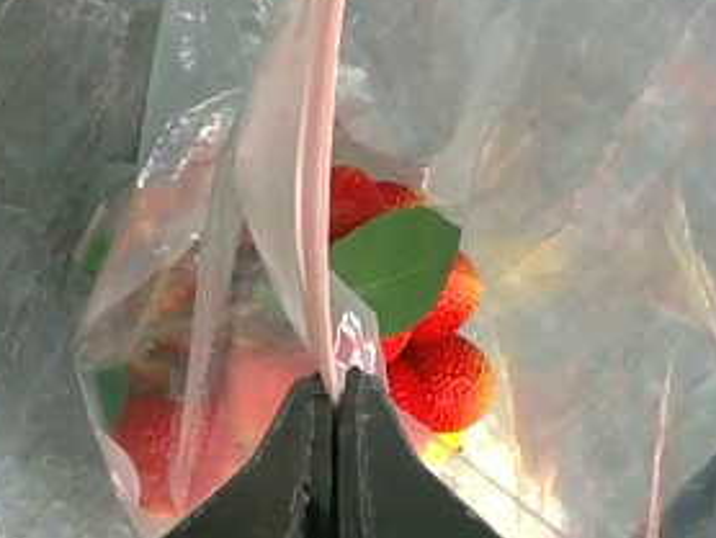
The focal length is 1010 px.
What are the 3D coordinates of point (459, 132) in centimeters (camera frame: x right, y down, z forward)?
(4.5, -6.0, 44.9)

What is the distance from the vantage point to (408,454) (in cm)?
11.5

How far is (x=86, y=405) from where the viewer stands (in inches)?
15.93

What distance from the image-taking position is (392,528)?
92mm

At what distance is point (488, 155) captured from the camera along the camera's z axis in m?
0.454

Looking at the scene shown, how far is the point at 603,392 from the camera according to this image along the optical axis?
0.479 meters

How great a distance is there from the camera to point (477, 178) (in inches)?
17.81

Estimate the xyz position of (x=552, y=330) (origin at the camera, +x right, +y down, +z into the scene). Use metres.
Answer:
(0.090, 0.029, 0.470)

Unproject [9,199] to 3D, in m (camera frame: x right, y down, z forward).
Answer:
(-0.137, -0.027, 0.396)

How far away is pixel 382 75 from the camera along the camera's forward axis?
0.437 metres

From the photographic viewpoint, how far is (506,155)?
45.8cm

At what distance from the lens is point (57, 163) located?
400 mm

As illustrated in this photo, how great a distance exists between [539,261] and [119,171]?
0.193 m
